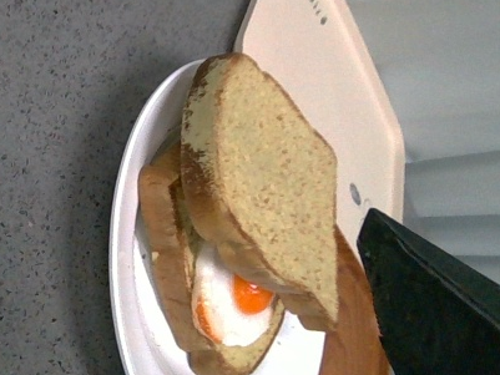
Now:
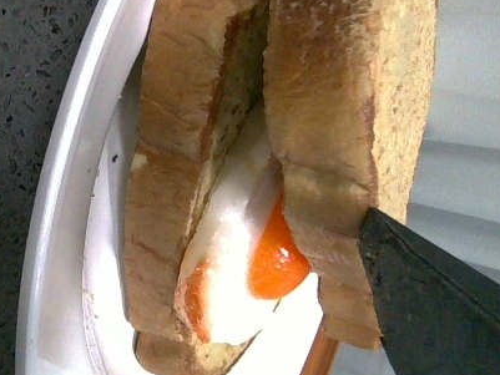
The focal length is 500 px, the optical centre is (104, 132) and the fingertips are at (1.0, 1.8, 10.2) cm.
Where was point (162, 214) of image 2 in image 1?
[174, 279]
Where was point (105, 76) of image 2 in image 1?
[124, 222]
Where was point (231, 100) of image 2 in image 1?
[187, 216]
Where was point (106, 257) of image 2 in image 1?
[155, 311]
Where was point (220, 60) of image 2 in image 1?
[171, 203]
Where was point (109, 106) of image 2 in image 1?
[129, 234]
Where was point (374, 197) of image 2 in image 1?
[256, 247]
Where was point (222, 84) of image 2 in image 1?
[177, 212]
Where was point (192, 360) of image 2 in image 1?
[222, 360]
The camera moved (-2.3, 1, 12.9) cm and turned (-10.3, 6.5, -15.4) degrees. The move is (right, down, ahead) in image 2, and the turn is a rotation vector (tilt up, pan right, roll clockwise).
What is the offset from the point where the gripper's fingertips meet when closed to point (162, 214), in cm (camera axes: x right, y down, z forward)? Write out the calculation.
In image 1: (174, 279)
Lens distortion: small
Corrected for the turn = (174, 279) rotated by (10.3, -6.5, 15.4) degrees = (88, 191)
Disparity in x = 88 - 162 = -74 px
Pixels from centre = 88 - 104 = -16 px
Depth = (focal length * move right - pixels from centre * move ahead) / disparity = (500 * (-2.3) - (-16) * 12.9) / (-74) = (-1150 - (-206.4)) / (-74) = -943.6 / (-74) = 12.8 cm
Right of the camera = (x - centre x) * depth / focal length = (162 - 104) * 12.8 / 500 = 1.5 cm
Down from the camera = (y - centre y) * depth / focal length = (214 - 132) * 12.8 / 500 = 2.1 cm
Offset = (right, down, depth) - fingertips = (1.5, 2.1, 12.8) - (1.0, 1.8, 10.2) = (0.5, 0.3, 2.6) cm
Is that point where the fingertips would close? no
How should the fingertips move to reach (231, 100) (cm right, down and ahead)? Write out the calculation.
In image 1: (187, 216)
Lens distortion: small
Corrected for the turn = (187, 216) rotated by (10.3, -6.5, 15.4) degrees = (117, 137)
Disparity in x = 117 - 231 = -114 px
Pixels from centre = 117 - 104 = 13 px
Depth = (focal length * move right - pixels from centre * move ahead) / disparity = (500 * (-2.3) - 13 * 12.9) / (-114) = (-1150 - 167.7) / (-114) = -1317.7 / (-114) = 11.6 cm
Right of the camera = (x - centre x) * depth / focal length = (231 - 104) * 11.6 / 500 = 2.9 cm
Down from the camera = (y - centre y) * depth / focal length = (100 - 132) * 11.6 / 500 = -0.7 cm
Offset = (right, down, depth) - fingertips = (2.9, -0.7, 11.6) - (1.0, 1.8, 10.2) = (1.9, -2.5, 1.4) cm
Is that point where the fingertips would close? no
